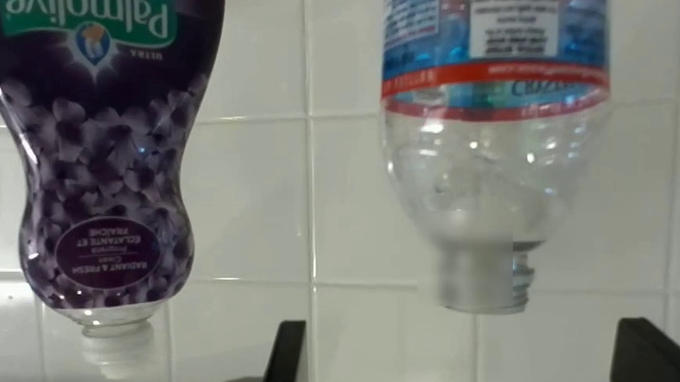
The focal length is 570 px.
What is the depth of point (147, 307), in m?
0.24
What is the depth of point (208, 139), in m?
0.39
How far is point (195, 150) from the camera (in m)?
0.39
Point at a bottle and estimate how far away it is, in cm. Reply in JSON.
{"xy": [494, 68], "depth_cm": 13.1}
